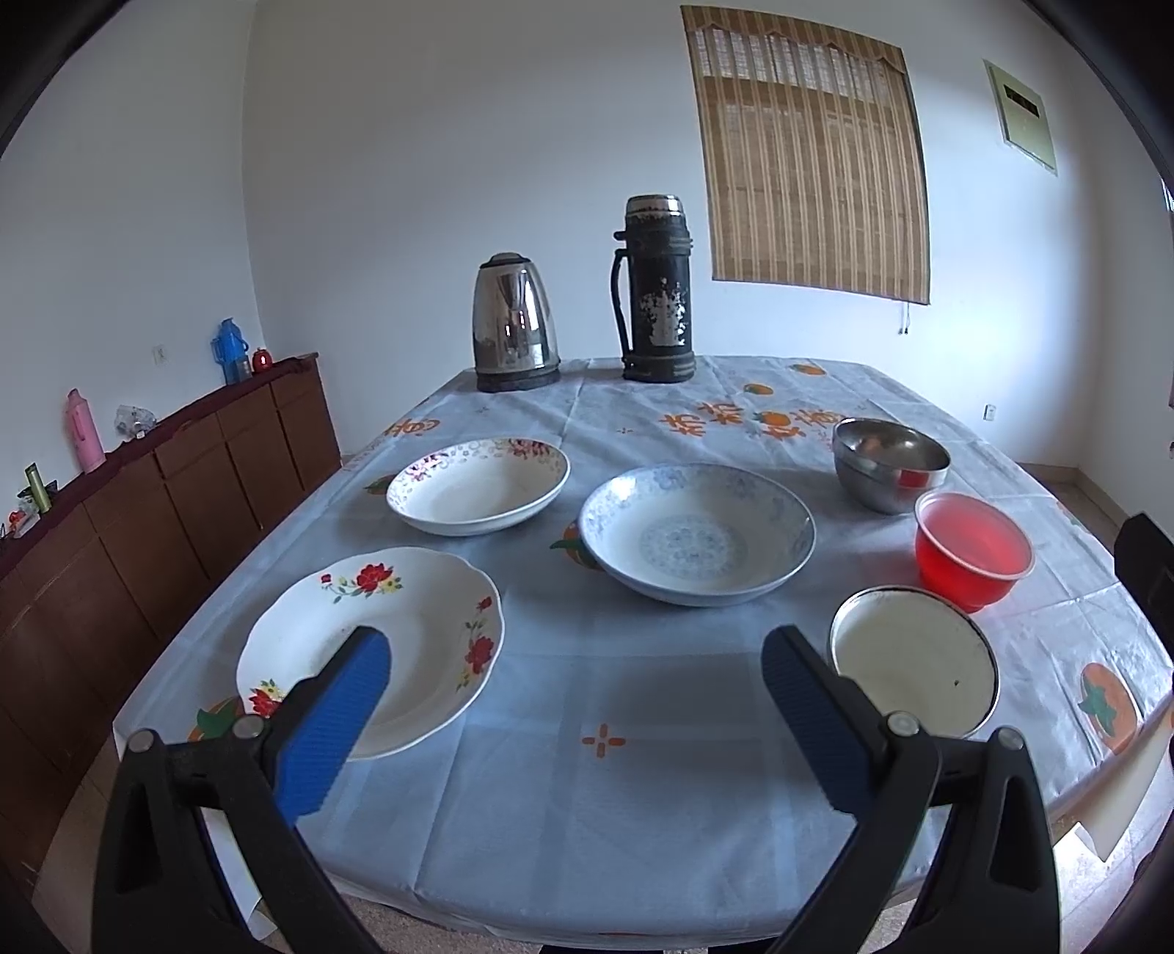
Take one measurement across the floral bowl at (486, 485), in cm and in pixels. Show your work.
Actual size ~ 17.4 cm
Edge pixels: (391, 508), (569, 464)
Size in the image = sqrt((569 - 391)**2 + (508 - 464)**2) = 183 px
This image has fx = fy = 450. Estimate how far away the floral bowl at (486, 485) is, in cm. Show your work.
Depth = focal length * actual size / size in the image = 450 * 17.4 / 183 = 42.8 cm
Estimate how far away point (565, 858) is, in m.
0.15
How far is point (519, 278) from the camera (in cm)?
69.6
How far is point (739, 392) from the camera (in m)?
0.68
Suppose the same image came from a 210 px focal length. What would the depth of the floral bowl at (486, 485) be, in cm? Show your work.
Depth = focal length * actual size / size in the image = 210 * 17.4 / 183 = 20.0 cm
